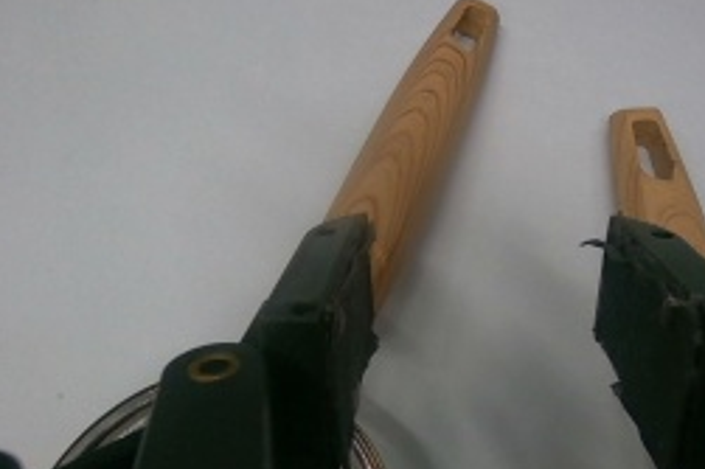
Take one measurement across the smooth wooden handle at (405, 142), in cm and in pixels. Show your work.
True size ≈ 2.2 cm
Edge pixels: (374, 126), (447, 163)
Apparent size = √((447 - 374)² + (163 - 126)²) = 82 px
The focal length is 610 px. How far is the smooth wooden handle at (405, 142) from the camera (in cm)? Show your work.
Distance = focal length · true size / apparent size = 610 · 2.2 / 82 = 16.4 cm
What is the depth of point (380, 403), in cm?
15.3
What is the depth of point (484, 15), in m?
0.199
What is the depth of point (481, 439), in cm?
14.8
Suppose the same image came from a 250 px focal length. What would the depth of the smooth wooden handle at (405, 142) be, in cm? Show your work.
Distance = focal length · true size / apparent size = 250 · 2.2 / 82 = 6.7 cm
